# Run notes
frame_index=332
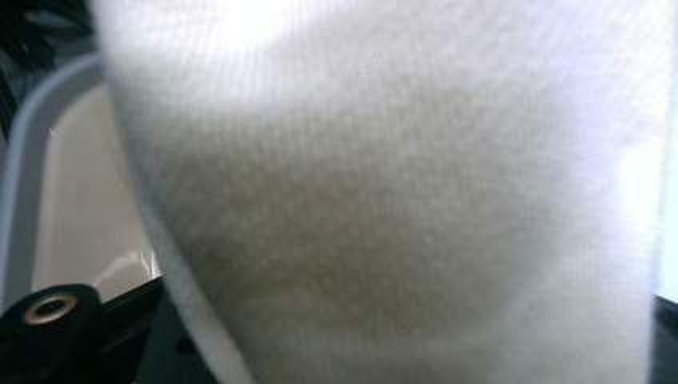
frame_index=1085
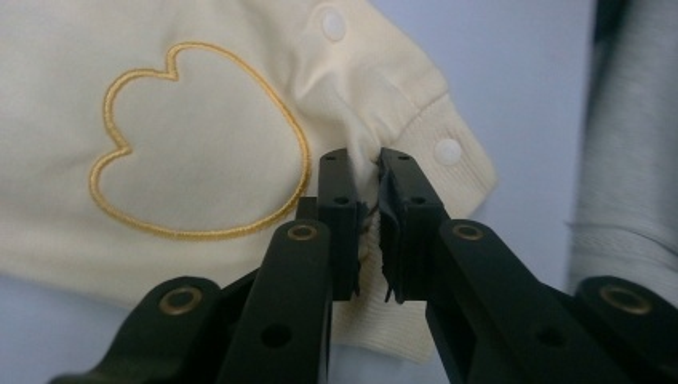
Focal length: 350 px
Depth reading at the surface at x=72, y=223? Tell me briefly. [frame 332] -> Estimated at 143 mm.
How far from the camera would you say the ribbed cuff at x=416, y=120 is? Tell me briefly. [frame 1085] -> 116 mm, roughly.
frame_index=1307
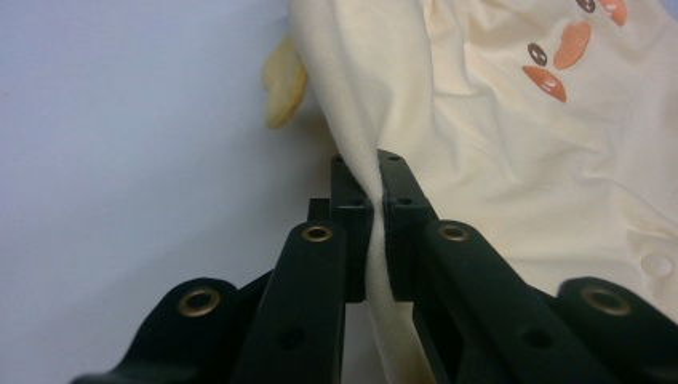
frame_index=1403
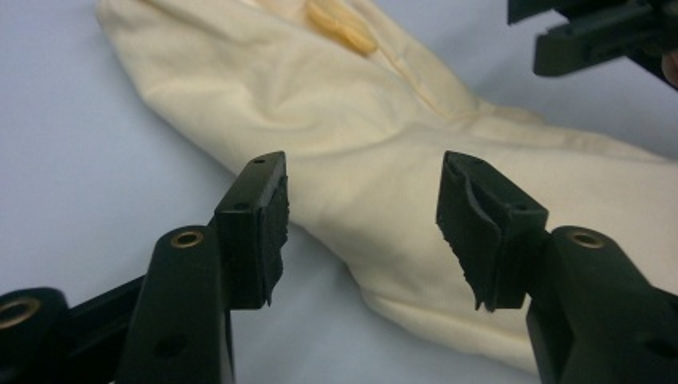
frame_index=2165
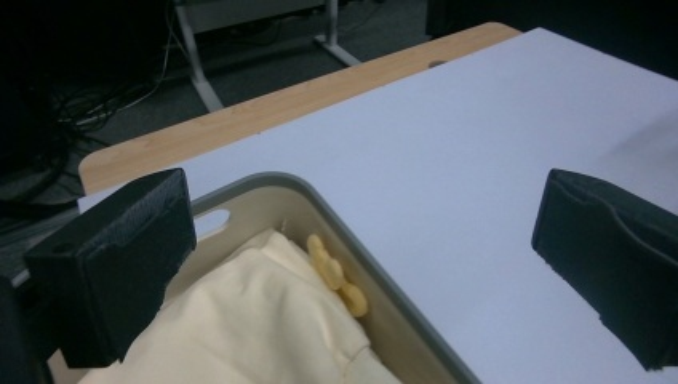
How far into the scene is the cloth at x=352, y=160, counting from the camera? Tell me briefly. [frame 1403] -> Approximately 151 mm.
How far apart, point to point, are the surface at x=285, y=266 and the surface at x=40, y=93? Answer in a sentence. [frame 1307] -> They're about 155 mm apart.
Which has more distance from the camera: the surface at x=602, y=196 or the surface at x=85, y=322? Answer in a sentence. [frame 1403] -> The surface at x=602, y=196 lies farther out.
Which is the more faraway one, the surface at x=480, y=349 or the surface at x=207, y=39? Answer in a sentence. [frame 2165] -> It's the surface at x=207, y=39.
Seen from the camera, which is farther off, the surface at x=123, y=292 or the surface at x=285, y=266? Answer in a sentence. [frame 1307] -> The surface at x=123, y=292 is farther.
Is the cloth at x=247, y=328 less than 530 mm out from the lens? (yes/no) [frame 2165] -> yes
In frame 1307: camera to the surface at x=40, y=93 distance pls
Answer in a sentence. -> It's about 148 mm away.
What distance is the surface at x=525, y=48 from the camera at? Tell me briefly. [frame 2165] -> Around 613 mm.
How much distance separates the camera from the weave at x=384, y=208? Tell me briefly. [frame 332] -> Somewhere near 49 mm.
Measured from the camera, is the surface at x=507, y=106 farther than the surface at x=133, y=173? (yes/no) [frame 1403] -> yes
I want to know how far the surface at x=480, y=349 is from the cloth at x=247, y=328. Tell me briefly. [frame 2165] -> Straight line: 176 mm.
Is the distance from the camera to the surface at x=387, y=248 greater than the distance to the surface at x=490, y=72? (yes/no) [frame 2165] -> no
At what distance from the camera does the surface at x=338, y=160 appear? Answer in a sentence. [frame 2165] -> It's 400 mm away.
